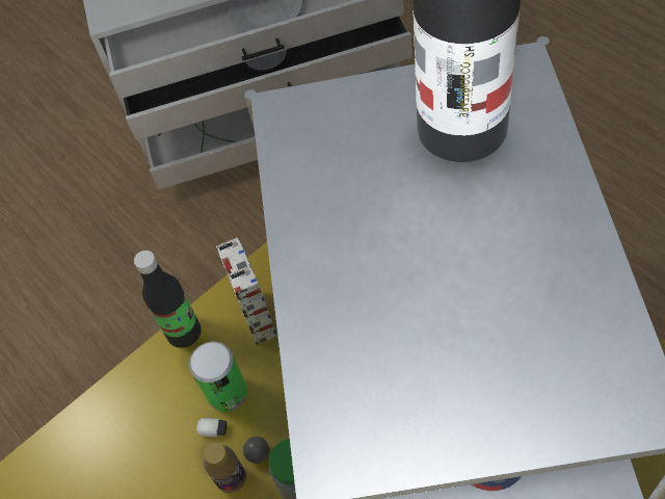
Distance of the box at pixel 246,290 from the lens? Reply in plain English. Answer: Estimated at 4.2 feet.
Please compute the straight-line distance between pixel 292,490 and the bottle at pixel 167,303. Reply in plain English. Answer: Roughly 1.1 feet.
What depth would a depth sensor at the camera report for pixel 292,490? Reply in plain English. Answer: 3.9 feet, roughly.
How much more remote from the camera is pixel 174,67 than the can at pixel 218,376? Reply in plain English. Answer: Something like 2.7 feet.
